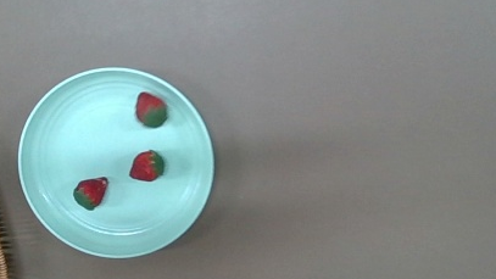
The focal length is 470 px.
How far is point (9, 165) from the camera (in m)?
0.500
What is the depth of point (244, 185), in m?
0.503
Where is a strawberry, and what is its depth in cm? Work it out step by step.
Pixel: (146, 168)
Edge pixels: (132, 165), (163, 165)
Apparent size = 163 - 132 = 31 px
Physical size ≈ 3.1 cm
Distance = focal length × physical size / apparent size = 470 × 3.1 / 31 = 47.0 cm
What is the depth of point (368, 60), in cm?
47.8
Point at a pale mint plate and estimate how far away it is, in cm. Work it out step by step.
Pixel: (82, 134)
Edge pixels: (18, 163), (213, 163)
Apparent size = 213 - 18 = 195 px
Physical size ≈ 19.6 cm
Distance = focal length × physical size / apparent size = 470 × 19.6 / 195 = 47.2 cm
